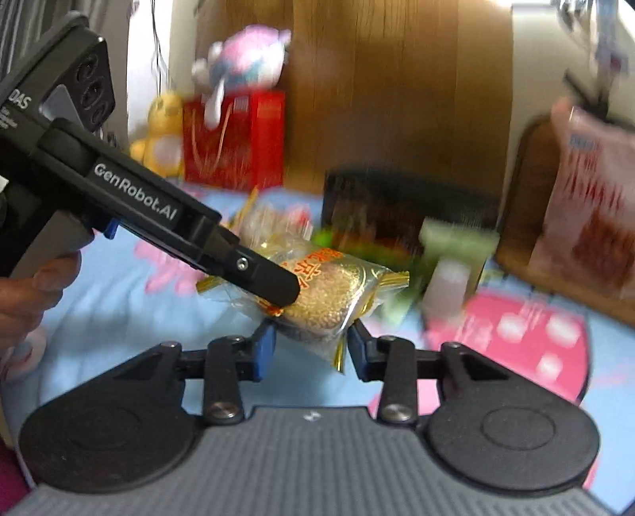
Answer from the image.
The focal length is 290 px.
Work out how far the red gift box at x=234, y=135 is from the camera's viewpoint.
around 0.505 metres
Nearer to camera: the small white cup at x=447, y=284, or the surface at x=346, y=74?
the small white cup at x=447, y=284
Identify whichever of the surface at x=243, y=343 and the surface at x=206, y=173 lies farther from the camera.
the surface at x=206, y=173
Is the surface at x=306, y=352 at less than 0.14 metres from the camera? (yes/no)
no
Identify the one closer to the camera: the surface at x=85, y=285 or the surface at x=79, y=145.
the surface at x=79, y=145
